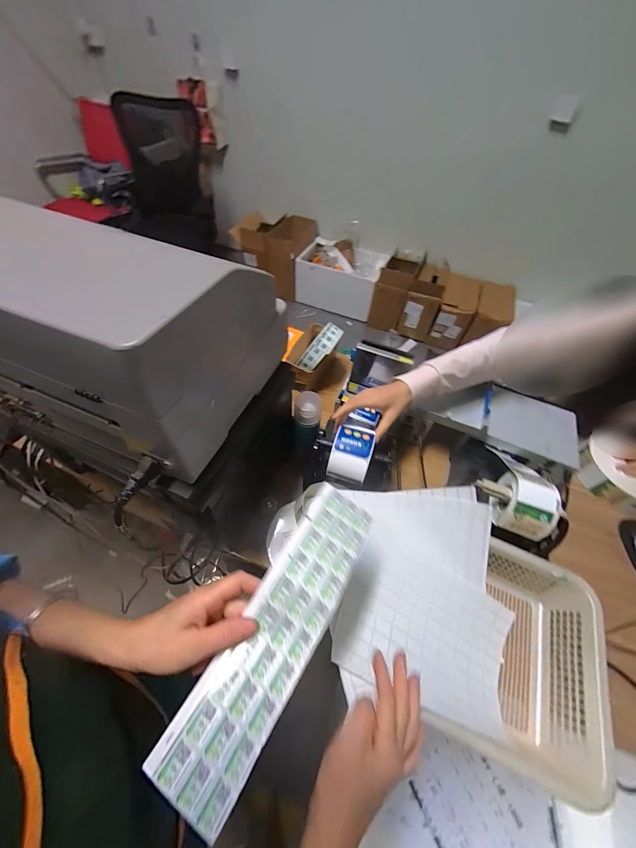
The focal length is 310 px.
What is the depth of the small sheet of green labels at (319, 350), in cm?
72.2
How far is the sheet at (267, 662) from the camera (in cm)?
29.4
